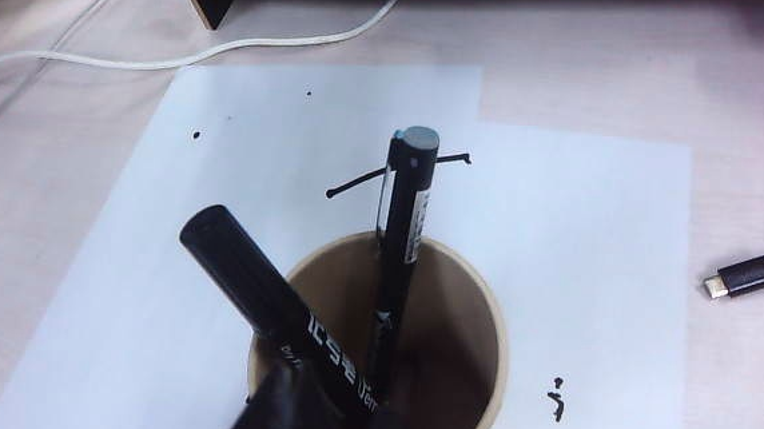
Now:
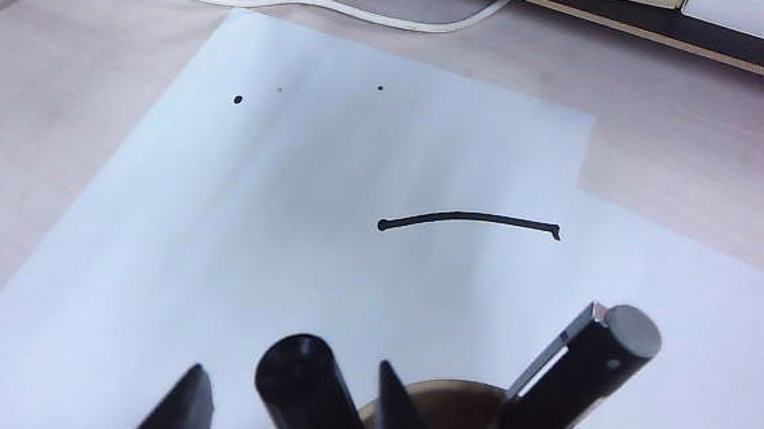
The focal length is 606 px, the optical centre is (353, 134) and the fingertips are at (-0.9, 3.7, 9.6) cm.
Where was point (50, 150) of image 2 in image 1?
[52, 216]
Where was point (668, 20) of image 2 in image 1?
out of view
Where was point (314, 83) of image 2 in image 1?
[255, 105]
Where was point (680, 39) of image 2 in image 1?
out of view
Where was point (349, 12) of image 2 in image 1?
[272, 43]
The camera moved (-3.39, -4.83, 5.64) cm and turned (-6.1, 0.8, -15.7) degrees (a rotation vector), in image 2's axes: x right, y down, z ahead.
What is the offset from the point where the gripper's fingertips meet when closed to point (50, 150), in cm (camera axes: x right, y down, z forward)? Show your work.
In image 1: (52, 216)
Lens distortion: small
Corrected for the turn = (52, 216) rotated by (6.1, -0.8, 15.7) degrees = (40, 66)
Shift in y = 66 - 150 = -84 px
Pixels from centre = 66 - 134 = -68 px
Depth = (focal length · move down - pixels from centre · move ahead) / shift = (606 · (-4.83) - (-68) · 5.64) / (-84) = (-2926.98 - (-383.52)) / (-84) = -2543.46 / (-84) = 30.3 cm
Right of the camera = (x - centre x) · depth / focal length = (50 - 353) · 30.3 / 606 = -15.1 cm
Down from the camera = (y - centre y) · depth / focal length = (150 - 134) · 30.3 / 606 = 0.8 cm
Offset = (right, down, depth) - fingertips = (-15.1, 0.8, 30.3) - (-0.9, 3.7, 9.6) = (-14.2, -2.9, 20.7) cm
Between the fingers? no
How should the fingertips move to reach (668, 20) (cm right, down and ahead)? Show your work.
In image 1: out of view, so can't triangulate
Depth by eye ≈ 28.1 cm
Right of the camera = (x - centre x) · depth / focal length = (668 - 353) · 28.1 / 606 = 14.6 cm
Down from the camera = (y - centre y) · depth / focal length = (20 - 134) · 28.1 / 606 = -5.3 cm
Offset = (right, down, depth) - fingertips = (14.6, -5.3, 28.1) - (-0.9, 3.7, 9.6) = (15.5, -9.0, 18.5) cm
Between the fingers? no
